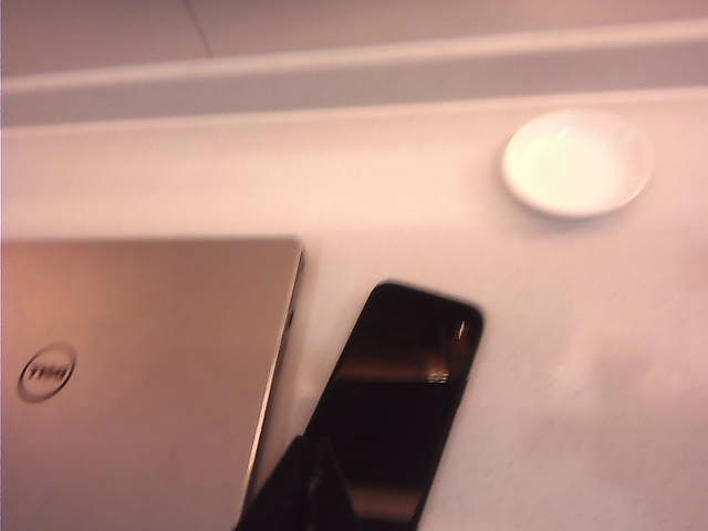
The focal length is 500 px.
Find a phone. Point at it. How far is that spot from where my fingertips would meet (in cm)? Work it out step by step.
Where the fingertips would meet: pixel (313, 459), depth ≈ 9.6 cm
Phone: pixel (384, 412), depth ≈ 29.9 cm
Ahead = object depth - fingertip depth = 29.9 - 9.6 = 20.3 cm
Right of the fingertips ≈ 2.3 cm
Down from the fingertips ≈ 5.1 cm
Distance = sqrt(ahead^2 + right^2 + down^2) = sqrt(20.3^2 + 2.3^2 + 5.1^2) = 21.1 cm
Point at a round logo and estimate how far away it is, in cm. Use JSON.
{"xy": [48, 371], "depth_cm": 34.3}
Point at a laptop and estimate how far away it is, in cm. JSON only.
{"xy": [141, 345], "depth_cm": 34.2}
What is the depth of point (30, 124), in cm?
54.2
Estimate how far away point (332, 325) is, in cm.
35.1
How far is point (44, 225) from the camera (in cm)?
45.9
